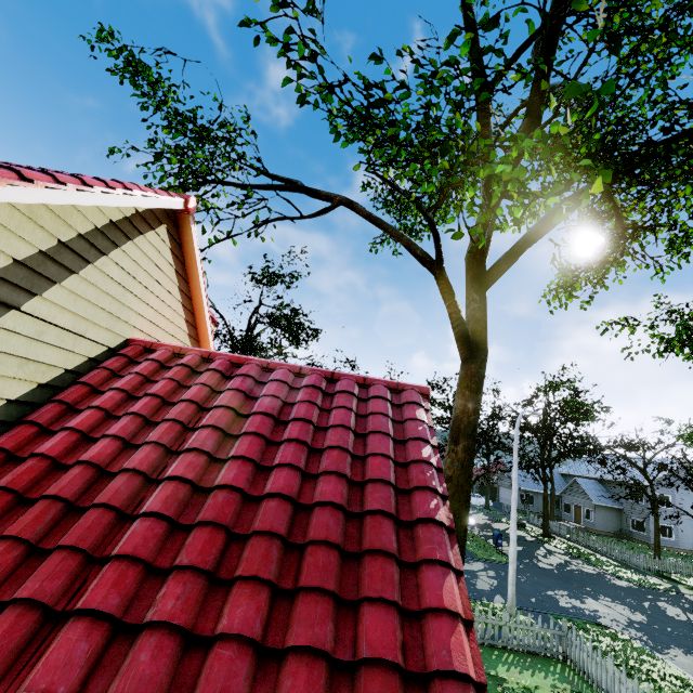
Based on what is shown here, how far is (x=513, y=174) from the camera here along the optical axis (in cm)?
496

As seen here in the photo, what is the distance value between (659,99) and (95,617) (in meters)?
12.7

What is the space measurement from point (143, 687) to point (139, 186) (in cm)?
606

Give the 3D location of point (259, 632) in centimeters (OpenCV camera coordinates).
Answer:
(-68, 222, 268)

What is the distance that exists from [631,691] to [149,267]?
1527 centimetres

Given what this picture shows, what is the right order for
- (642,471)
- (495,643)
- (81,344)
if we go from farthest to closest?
1. (642,471)
2. (495,643)
3. (81,344)

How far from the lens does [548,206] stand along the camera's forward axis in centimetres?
589

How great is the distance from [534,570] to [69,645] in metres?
26.3

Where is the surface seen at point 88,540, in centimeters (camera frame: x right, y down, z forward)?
(-229, 172, 307)

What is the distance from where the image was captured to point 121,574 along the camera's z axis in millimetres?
2877

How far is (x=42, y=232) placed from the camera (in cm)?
414

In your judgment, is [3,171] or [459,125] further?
[459,125]

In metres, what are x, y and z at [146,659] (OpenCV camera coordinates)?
(-1.40, 2.20, 2.43)

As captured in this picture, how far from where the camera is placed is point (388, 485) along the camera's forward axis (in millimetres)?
4074

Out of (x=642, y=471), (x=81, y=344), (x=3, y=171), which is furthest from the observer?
(x=642, y=471)

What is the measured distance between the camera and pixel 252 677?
249cm

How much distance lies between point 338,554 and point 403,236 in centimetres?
1209

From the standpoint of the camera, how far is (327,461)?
167 inches

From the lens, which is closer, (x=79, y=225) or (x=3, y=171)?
(x=3, y=171)

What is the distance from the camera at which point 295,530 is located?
11.5ft

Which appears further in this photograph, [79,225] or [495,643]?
[495,643]

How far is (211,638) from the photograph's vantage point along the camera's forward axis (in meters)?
2.66

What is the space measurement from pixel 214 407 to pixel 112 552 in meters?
2.04
